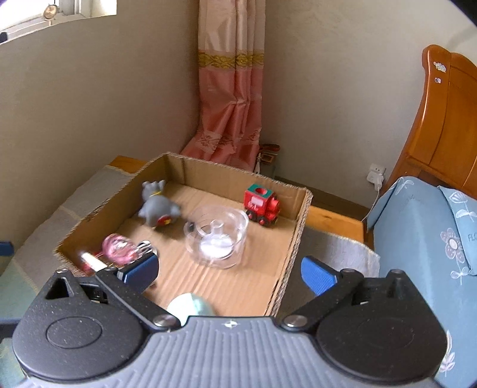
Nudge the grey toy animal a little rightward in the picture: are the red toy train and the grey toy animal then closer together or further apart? Closer together
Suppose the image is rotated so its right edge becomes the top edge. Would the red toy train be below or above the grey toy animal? Above
